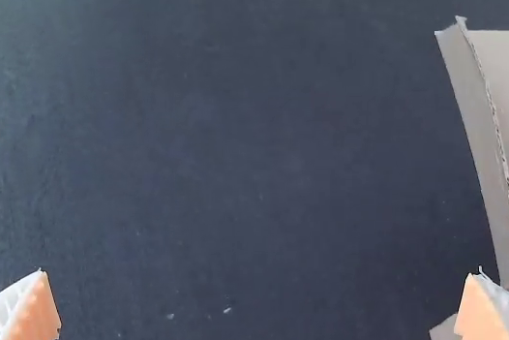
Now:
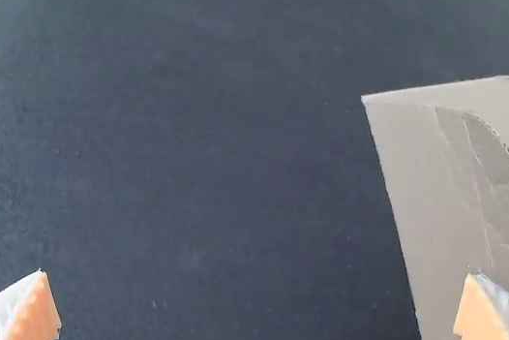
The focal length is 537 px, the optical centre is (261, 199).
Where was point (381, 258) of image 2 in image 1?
[448, 185]
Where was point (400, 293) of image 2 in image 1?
[463, 215]
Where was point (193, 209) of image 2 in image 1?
[297, 134]
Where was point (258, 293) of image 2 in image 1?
[349, 201]
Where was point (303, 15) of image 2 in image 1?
out of view
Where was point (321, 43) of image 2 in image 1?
[402, 19]
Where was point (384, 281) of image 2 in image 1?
[451, 203]
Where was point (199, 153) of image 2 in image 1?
[303, 92]
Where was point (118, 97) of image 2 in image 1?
[235, 45]
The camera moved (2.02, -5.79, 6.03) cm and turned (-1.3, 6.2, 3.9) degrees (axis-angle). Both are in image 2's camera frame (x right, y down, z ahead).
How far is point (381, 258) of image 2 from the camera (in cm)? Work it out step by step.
Same point in image 1: (448, 185)
Lens distortion: too large to triangulate
Depth by eye ≈ 29.4 cm
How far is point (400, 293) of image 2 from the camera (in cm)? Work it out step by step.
Same point in image 1: (463, 215)
Lens distortion: too large to triangulate
Depth by eye ≈ 28.5 cm
